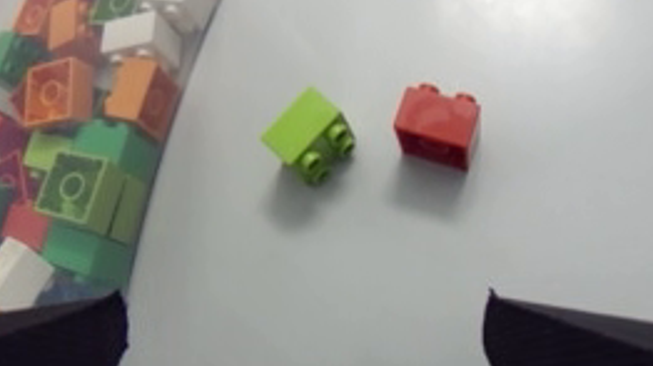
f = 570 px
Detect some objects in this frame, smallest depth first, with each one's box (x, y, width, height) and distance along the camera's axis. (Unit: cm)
red toy brick: [0, 204, 50, 47], 19.3 cm
orange toy brick: [22, 57, 73, 72], 19.9 cm
orange toy brick: [394, 85, 85, 87], 22.0 cm
lime green toy brick: [35, 149, 92, 85], 22.4 cm
lime green toy brick: [262, 87, 92, 97], 23.3 cm
lime green toy brick: [42, 222, 90, 64], 23.9 cm
lime green toy brick: [70, 120, 90, 62], 24.7 cm
white toy brick: [100, 10, 82, 62], 25.0 cm
orange toy brick: [105, 57, 74, 85], 25.7 cm
lime green toy brick: [107, 177, 40, 67], 26.1 cm

